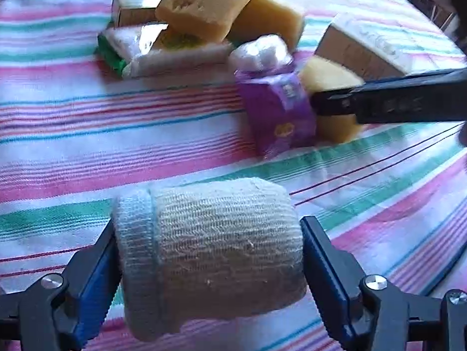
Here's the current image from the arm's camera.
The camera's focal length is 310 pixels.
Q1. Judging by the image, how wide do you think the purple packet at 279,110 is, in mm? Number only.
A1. 45

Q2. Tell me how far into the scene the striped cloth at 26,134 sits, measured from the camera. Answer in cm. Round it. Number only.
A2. 17

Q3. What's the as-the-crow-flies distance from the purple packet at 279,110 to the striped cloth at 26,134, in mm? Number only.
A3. 162

